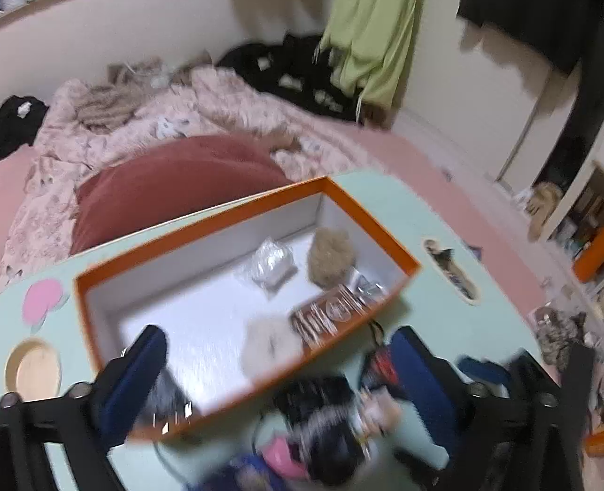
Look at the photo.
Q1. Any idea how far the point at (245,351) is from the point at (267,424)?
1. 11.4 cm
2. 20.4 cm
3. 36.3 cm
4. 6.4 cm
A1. 4

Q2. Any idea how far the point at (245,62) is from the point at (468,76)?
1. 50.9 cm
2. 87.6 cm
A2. 2

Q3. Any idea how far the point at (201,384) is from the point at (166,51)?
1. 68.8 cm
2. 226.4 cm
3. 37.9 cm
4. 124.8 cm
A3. 4

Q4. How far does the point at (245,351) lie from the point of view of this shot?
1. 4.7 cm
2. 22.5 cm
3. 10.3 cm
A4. 2

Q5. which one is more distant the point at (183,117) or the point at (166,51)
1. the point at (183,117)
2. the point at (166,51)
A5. 2

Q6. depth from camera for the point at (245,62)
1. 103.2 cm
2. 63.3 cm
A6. 1

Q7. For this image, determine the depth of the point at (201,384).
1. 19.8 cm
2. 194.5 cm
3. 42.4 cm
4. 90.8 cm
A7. 1

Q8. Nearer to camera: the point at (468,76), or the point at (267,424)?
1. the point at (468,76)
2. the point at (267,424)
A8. 2

